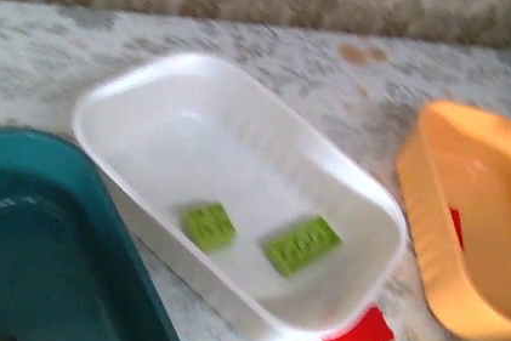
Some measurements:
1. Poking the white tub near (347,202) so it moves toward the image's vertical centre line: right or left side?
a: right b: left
a
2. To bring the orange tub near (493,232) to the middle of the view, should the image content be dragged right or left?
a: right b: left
b
